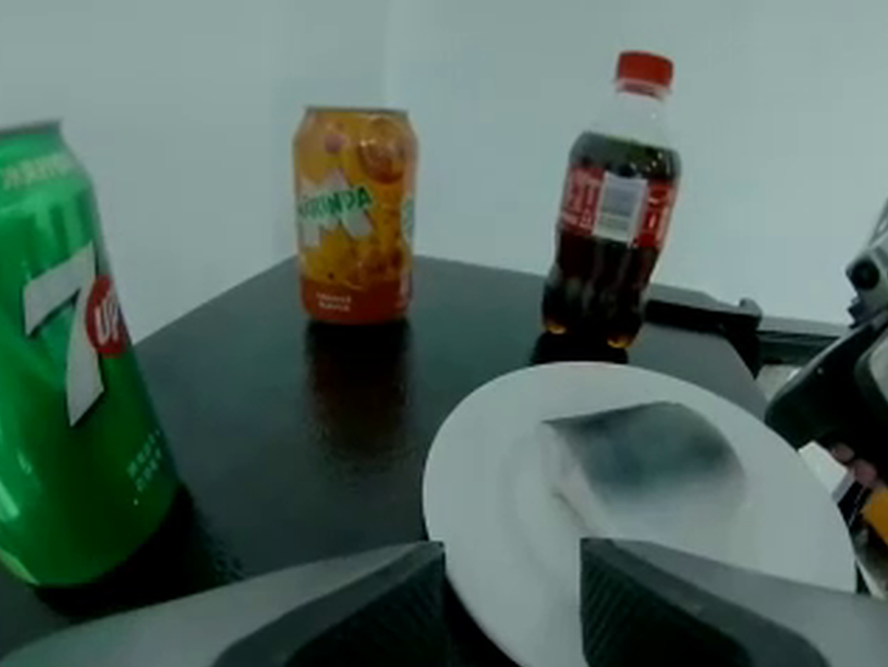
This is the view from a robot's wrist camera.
### Would a ruler show the orange can as wider than 34 millimetres?
yes

### what is distance of the plate to the camera
No need to be exact. Write numbers in words.
one hundred twenty-seven millimetres

### For my lab report, what is the width of the cola bottle? No need to be exact. Write numbers in words.
fifty-five millimetres

### From where this photo was taken, how far away is the cola bottle? No need to be exact. Write numbers in words.
one hundred ninety-two millimetres

### How far back from the lens is the orange can? No need to be exact. Write numbers in words.
one hundred eighty-two millimetres

